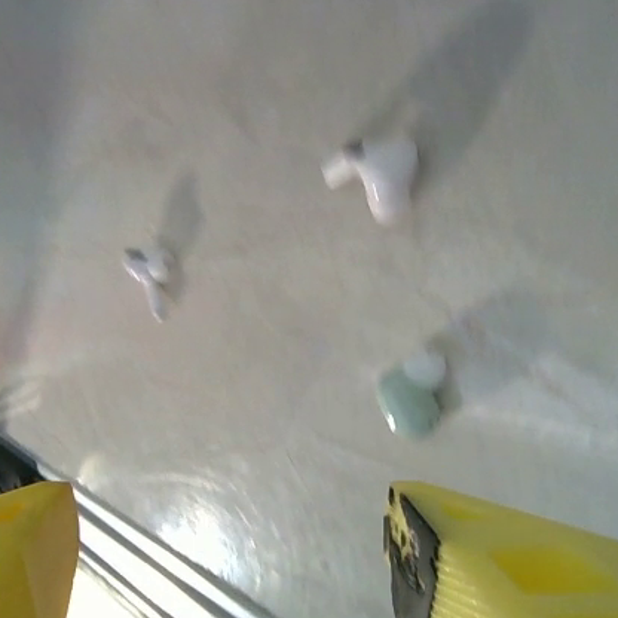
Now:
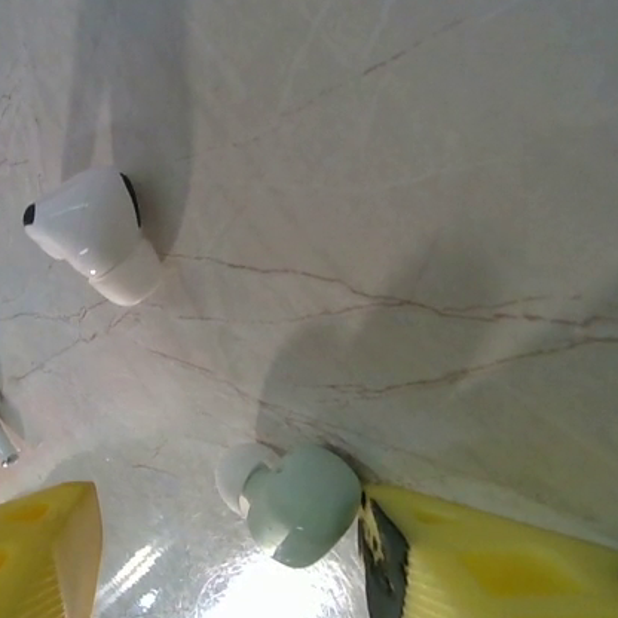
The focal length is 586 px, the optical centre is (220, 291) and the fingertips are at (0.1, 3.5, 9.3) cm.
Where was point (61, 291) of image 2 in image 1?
[301, 205]
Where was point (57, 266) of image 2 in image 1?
[311, 187]
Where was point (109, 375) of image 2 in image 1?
[310, 267]
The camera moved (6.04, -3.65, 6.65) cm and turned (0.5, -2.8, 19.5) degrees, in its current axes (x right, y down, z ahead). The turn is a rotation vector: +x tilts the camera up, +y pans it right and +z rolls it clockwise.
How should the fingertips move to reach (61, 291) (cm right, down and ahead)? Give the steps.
Same point in image 1: (301, 205)
Lens distortion: small
Without the rotation = (301, 205) rotated by (-0.5, 2.8, -19.5) degrees = (297, 183)
Disparity in x = 297 - 61 = 236 px
Pixels from centre = 297 - 220 = 77 px
Depth = (focal length * move right - pixels from centre * move ahead) / disparity = (586 * 6.04 - 77 * 6.65) / 236 = (3539.44 - 512.05) / 236 = 3027.39 / 236 = 12.8 cm
Right of the camera = (x - centre x) * depth / focal length = (61 - 220) * 12.8 / 586 = -3.5 cm
Down from the camera = (y - centre y) * depth / focal length = (291 - 291) * 12.8 / 586 = 0.0 cm
From the fingertips = (right, down, depth) - fingertips = (-3.5, 0.0, 12.8) - (0.1, 3.5, 9.3) = (-3.6, -3.5, 3.5) cm
Would closing now pinch that exact spot? no
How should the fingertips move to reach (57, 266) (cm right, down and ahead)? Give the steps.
Same point in image 1: (311, 187)
Lens distortion: small
Without the rotation = (311, 187) rotated by (-0.5, 2.8, -19.5) degrees = (300, 162)
Disparity in x = 300 - 57 = 243 px
Pixels from centre = 300 - 220 = 80 px
Depth = (focal length * move right - pixels from centre * move ahead) / disparity = (586 * 6.04 - 80 * 6.65) / 243 = (3539.44 - 532) / 243 = 3007.44 / 243 = 12.4 cm
Right of the camera = (x - centre x) * depth / focal length = (57 - 220) * 12.4 / 586 = -3.4 cm
Down from the camera = (y - centre y) * depth / focal length = (266 - 291) * 12.4 / 586 = -0.5 cm
From the fingertips = (right, down, depth) - fingertips = (-3.4, -0.5, 12.4) - (0.1, 3.5, 9.3) = (-3.5, -4.0, 3.1) cm
Would closing now pinch that exact spot? no
